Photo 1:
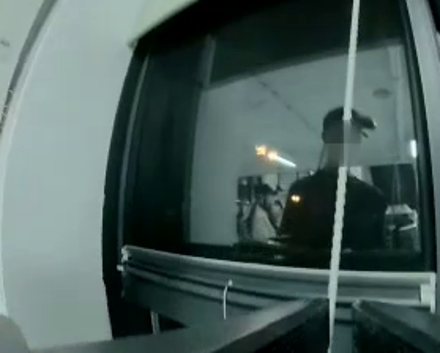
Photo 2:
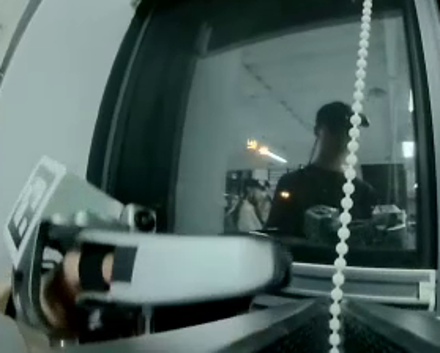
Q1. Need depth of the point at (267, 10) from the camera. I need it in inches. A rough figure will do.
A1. It's 16 inches away.

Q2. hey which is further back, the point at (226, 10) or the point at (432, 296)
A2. My answer is the point at (226, 10).

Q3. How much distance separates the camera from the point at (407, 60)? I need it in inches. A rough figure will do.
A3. About 9 inches from the camera.

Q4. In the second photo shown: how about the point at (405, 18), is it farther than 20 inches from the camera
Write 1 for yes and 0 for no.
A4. 0

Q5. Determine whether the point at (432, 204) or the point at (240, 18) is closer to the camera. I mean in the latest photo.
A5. It looks like the point at (432, 204) is nearer.

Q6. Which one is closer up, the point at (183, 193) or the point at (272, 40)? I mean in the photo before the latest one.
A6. Going with the point at (272, 40).

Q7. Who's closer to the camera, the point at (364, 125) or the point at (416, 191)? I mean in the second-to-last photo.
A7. The point at (416, 191) is in front.

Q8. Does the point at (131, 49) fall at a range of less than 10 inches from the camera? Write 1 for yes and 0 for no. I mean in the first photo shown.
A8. 0

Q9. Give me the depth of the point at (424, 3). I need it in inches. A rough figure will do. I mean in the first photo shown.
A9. 9 inches, roughly.

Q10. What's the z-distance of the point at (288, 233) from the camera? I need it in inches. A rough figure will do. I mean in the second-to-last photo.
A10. It's 14 inches away.

